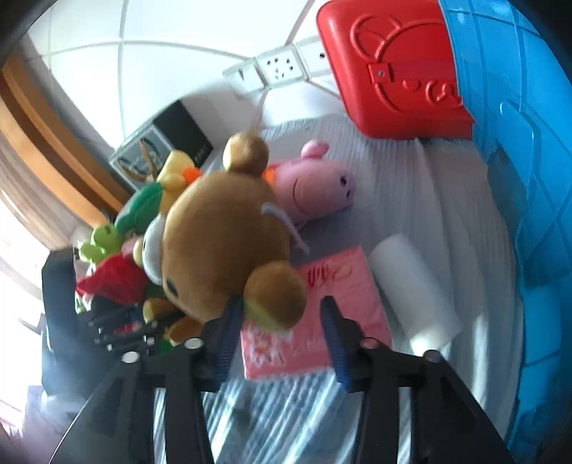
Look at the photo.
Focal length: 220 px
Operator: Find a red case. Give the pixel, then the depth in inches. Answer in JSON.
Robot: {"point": [389, 71], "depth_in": 7.1}
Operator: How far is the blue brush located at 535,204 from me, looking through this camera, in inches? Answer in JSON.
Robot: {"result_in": null}
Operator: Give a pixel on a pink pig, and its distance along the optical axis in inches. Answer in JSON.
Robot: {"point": [315, 188], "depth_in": 7.8}
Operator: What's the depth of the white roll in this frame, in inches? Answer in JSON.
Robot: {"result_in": 5.4}
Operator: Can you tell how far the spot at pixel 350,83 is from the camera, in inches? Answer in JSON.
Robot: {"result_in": 8.7}
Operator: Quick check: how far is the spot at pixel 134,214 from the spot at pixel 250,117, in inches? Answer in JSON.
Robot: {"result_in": 13.1}
